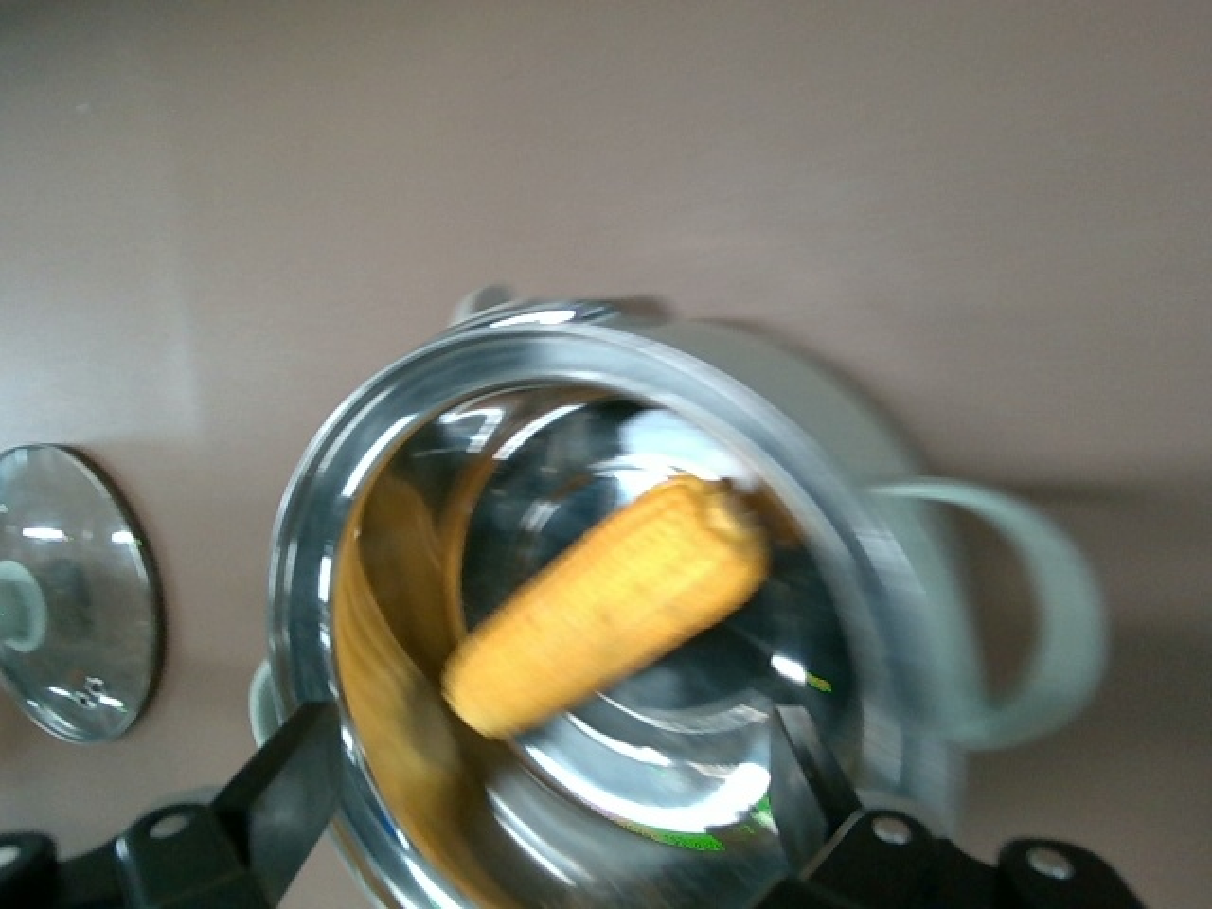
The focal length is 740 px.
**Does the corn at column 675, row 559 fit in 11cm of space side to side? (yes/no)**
yes

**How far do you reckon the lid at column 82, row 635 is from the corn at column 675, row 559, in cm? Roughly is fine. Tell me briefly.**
Around 53cm, point to point.

